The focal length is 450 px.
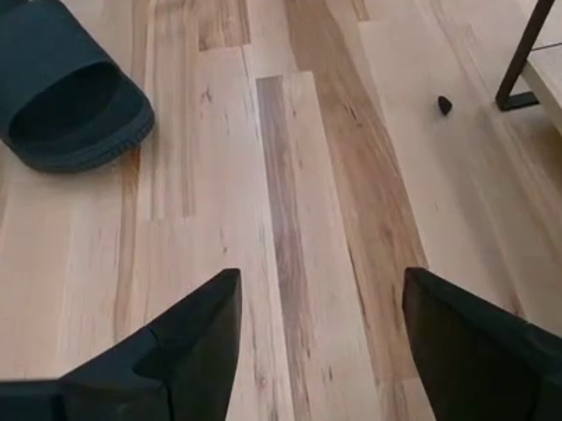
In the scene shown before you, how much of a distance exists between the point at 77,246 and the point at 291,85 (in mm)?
191

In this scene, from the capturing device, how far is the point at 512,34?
350 mm

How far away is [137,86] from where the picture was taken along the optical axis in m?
0.329

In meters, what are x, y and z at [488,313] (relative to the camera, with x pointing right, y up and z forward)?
(0.037, -0.018, 0.079)

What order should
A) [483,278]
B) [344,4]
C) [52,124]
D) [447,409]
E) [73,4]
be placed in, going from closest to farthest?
1. [447,409]
2. [483,278]
3. [52,124]
4. [344,4]
5. [73,4]

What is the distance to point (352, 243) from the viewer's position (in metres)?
0.275

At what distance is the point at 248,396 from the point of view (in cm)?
23.7

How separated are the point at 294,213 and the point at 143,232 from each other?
98 mm

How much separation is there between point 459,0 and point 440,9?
2.0 centimetres

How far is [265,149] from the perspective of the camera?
31.6cm

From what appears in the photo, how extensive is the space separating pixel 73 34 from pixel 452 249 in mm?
291

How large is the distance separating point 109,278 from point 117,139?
0.306 ft

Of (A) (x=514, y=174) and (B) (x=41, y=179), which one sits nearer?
(A) (x=514, y=174)

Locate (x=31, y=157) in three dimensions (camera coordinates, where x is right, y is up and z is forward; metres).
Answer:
(-0.171, 0.036, 0.309)

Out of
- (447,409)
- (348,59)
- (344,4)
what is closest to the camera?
(447,409)

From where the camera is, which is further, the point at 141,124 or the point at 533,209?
the point at 141,124

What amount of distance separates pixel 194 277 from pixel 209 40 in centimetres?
21.0

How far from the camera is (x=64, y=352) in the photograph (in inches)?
10.13

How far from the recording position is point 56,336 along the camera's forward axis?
0.262 metres

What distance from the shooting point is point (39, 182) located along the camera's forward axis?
31.8 cm

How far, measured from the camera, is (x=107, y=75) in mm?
327

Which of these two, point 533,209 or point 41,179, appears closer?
point 533,209

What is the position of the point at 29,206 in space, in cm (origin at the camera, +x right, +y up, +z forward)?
(-17.3, 0.3, 31.0)
